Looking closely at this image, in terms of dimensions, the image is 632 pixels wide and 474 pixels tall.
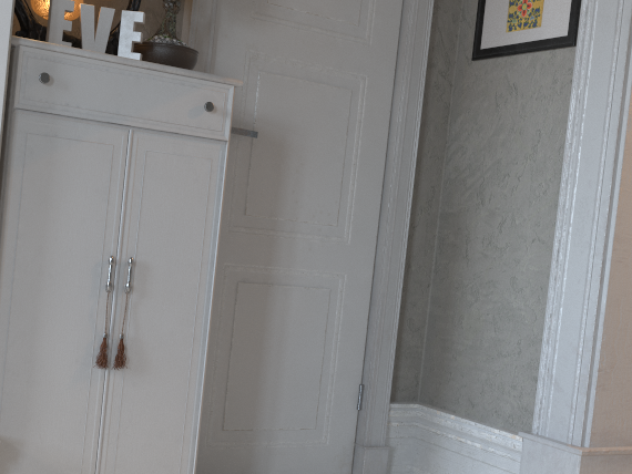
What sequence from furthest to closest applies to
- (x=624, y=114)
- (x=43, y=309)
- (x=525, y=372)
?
(x=525, y=372) → (x=624, y=114) → (x=43, y=309)

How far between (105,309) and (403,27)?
1.63 meters

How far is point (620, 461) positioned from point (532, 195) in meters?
0.91

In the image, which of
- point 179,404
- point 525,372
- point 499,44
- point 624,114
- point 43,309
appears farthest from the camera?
point 499,44

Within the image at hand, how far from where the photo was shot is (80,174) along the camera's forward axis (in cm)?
255

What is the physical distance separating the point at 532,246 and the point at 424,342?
0.64 meters

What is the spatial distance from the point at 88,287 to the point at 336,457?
1.36 m

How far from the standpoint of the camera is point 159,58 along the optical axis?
2772mm

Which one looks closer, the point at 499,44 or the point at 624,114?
the point at 624,114

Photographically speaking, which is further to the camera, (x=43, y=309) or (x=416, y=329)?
(x=416, y=329)

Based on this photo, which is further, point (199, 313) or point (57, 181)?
point (199, 313)

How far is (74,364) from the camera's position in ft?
8.41

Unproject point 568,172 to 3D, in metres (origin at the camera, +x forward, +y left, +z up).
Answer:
(3.22, -0.81, 0.21)

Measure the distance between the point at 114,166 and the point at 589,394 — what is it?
1.62 m

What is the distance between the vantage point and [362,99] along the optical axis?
3512 mm

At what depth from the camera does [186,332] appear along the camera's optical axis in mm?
2740

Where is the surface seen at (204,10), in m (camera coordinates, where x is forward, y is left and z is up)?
(3.11, 0.35, 0.71)

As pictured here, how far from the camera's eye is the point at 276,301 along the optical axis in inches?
132

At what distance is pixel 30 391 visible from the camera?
250cm

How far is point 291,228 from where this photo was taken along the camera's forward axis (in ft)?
11.1

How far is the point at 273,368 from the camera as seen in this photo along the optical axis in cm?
337

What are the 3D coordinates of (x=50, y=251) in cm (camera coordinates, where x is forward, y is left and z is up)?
(251, 69, -4)

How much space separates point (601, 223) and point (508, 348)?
563mm
